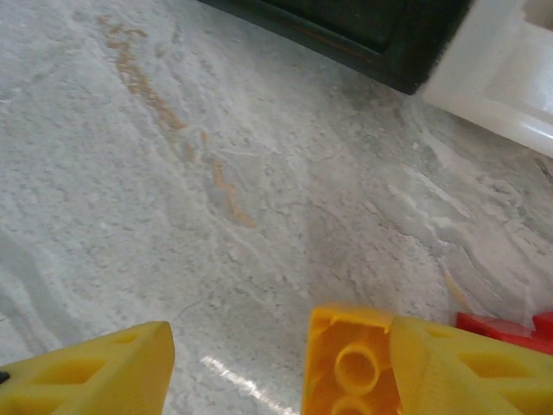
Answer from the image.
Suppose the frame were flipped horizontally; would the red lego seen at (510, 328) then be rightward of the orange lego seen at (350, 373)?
no
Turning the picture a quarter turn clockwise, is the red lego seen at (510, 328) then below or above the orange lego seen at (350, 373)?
below
